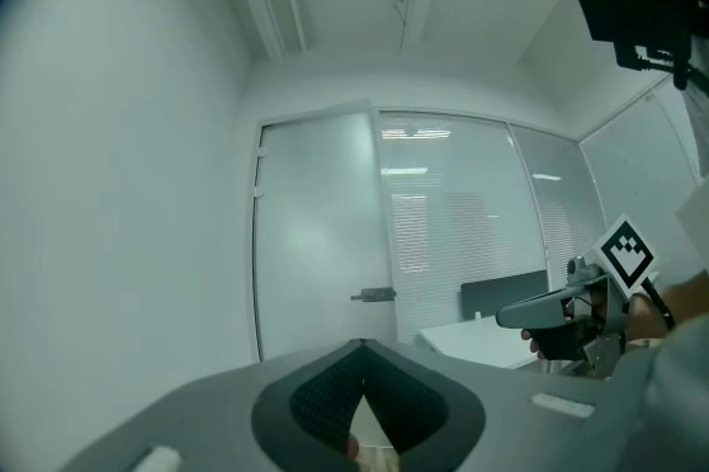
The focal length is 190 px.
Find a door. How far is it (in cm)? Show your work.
Position in the image: (318, 245)
Endpoints: (253, 240), (385, 227)
Size in the image = sqrt((385 - 253)^2 + (240 - 227)^2) = 133 px
Real size ≈ 85.8 cm
Distance = focal length * real size / size in the image = 190 * 85.8 / 133 = 122.6 cm
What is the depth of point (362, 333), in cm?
108.3
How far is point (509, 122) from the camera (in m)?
1.245
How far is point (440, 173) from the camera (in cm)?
120.3
